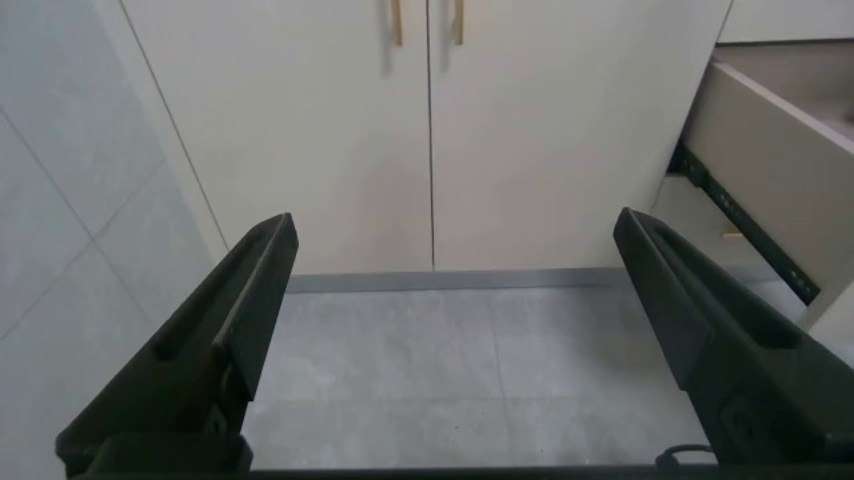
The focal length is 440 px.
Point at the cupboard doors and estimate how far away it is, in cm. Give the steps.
Location: (399, 134)
Opposite edges: (180, 136), (429, 136)
Apparent span = 429 - 180 = 249 px
Real span ≈ 39.3 cm
Depth = focal length * real span / apparent span = 440 * 39.3 / 249 = 69.4 cm
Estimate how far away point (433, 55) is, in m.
0.609
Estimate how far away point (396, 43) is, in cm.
58.4
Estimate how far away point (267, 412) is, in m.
0.802
